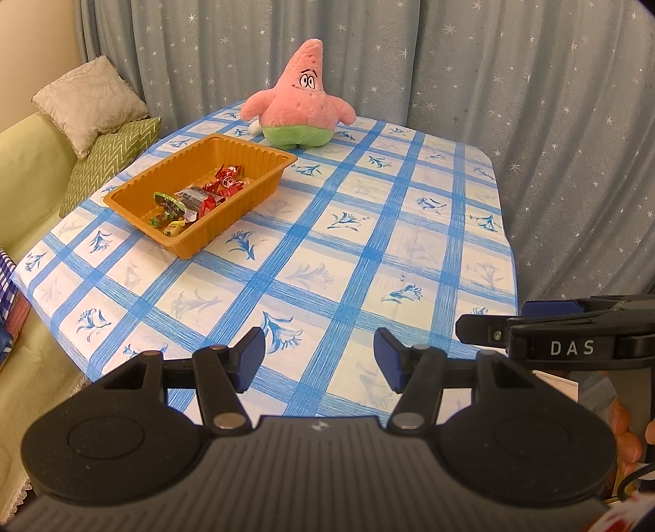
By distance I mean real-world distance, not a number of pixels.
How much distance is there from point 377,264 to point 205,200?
26.6cm

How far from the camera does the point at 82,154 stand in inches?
34.87

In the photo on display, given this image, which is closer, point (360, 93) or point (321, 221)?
point (321, 221)

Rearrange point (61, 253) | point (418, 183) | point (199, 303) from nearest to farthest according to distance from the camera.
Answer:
point (199, 303) < point (61, 253) < point (418, 183)

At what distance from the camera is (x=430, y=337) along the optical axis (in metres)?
0.335

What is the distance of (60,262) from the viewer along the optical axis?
14.94 inches

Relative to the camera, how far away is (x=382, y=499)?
0.127 feet

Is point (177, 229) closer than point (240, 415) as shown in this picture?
No

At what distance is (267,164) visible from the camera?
1.711ft

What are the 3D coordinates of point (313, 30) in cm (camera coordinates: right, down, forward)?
(-2.0, -69.0, 73.4)

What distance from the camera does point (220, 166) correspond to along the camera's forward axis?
57.7 cm

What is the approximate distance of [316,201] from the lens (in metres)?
0.510

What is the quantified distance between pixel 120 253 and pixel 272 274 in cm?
24.9

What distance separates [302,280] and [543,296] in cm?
110.5

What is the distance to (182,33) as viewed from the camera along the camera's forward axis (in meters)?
0.810

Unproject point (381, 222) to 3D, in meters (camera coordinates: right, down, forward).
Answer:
(0.099, -0.058, 0.479)

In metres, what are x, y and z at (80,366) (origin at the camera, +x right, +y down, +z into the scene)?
(-0.297, 0.133, 0.276)

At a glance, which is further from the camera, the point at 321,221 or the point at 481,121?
the point at 481,121

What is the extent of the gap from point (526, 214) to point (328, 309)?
0.895 m

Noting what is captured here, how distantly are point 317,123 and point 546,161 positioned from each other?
727 mm

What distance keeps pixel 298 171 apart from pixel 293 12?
1.871ft

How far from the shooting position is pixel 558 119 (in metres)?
0.623

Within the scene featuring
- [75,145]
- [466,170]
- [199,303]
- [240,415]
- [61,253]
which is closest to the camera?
[240,415]
